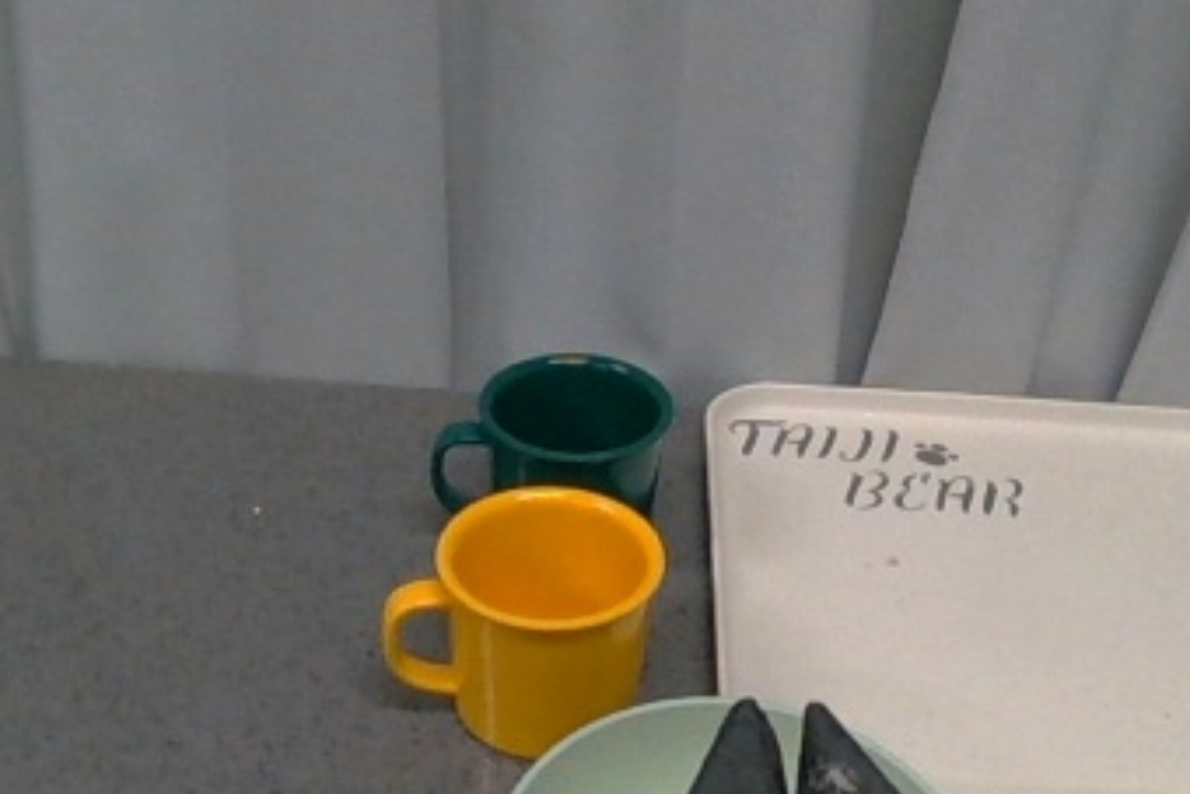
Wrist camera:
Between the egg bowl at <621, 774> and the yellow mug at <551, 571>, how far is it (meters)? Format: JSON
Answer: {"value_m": 0.100}
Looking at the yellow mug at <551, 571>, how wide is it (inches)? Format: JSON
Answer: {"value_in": 3.3}
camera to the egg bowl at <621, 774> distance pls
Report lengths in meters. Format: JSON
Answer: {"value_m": 0.428}
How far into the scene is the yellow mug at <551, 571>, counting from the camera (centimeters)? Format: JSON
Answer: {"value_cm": 50.5}
